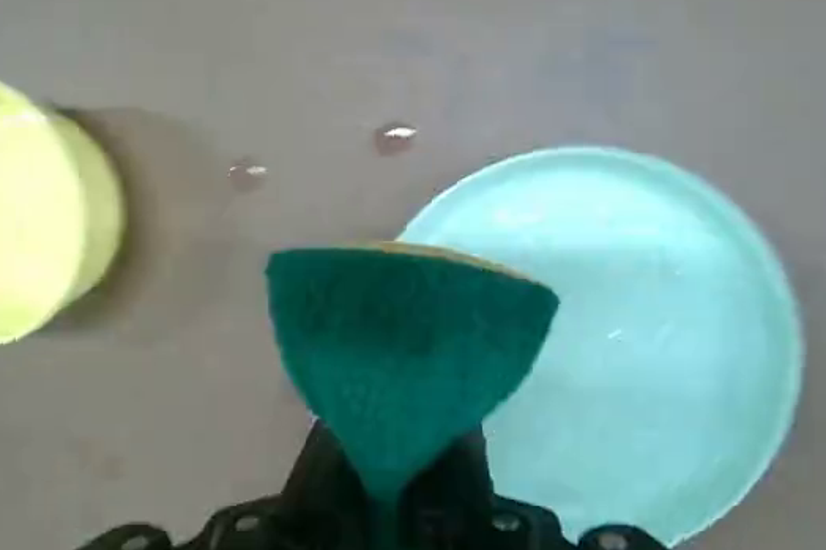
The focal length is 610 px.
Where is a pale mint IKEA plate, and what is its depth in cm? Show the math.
Pixel: (650, 415)
Endpoints: (552, 150), (698, 530)
Span in the image = √((698 − 552)² + (530 − 150)²) = 407 px
Real span ≈ 17.6 cm
Distance = focal length × real span ÷ span in the image = 610 × 17.6 ÷ 407 = 26.4 cm
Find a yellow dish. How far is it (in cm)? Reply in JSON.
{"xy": [24, 189], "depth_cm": 29.6}
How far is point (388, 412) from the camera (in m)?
0.119
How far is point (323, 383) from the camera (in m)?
0.120
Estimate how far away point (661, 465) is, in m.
0.275
